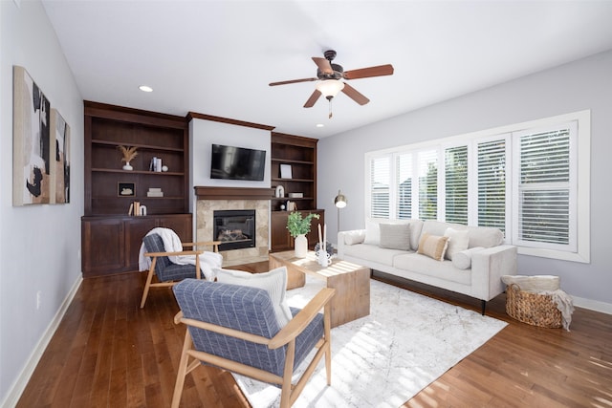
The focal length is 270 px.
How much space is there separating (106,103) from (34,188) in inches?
121

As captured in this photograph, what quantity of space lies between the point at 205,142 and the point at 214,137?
20 centimetres

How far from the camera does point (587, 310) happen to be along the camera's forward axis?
9.38ft

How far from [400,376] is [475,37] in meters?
2.92

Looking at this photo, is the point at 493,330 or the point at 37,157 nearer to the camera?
the point at 37,157

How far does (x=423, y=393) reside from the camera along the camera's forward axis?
1.65 metres

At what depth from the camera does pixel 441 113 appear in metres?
4.20

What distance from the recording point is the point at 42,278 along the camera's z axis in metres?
2.12

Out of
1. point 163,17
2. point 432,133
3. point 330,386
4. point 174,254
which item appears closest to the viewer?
point 330,386

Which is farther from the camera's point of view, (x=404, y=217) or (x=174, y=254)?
(x=404, y=217)

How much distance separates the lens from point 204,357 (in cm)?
141

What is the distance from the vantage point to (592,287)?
2883 millimetres

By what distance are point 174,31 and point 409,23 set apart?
2036 mm

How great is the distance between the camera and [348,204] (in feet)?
19.4

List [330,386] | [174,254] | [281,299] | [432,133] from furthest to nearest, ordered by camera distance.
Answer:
[432,133]
[174,254]
[330,386]
[281,299]

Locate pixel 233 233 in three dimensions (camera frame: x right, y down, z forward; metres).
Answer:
(-1.36, 0.56, 5.16)

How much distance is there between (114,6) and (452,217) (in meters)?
4.53

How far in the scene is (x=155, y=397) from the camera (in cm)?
158

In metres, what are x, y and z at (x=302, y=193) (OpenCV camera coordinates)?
(-0.08, -0.27, 6.89)

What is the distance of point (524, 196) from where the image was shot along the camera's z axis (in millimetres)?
3389

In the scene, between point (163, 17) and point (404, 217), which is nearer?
point (163, 17)

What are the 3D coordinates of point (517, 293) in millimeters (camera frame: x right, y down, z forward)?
(2047, 868, 2641)

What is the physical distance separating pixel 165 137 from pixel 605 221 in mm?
6352
